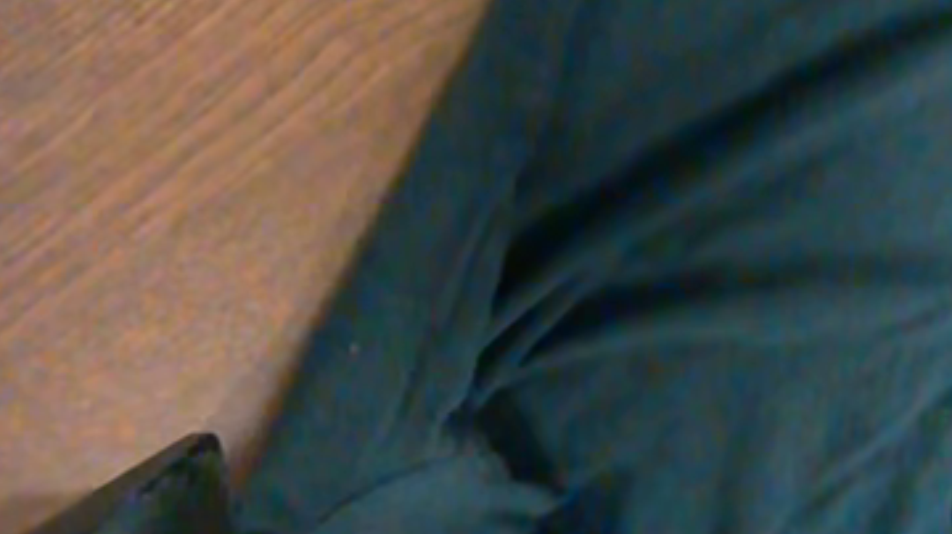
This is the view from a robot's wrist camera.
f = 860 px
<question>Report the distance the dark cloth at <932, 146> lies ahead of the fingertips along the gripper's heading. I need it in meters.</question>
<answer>The dark cloth at <932, 146>: 0.184 meters.</answer>
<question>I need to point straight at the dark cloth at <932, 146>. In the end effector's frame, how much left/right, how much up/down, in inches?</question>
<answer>It's 4.2 inches to the right and 1.7 inches down in the gripper's frame.</answer>
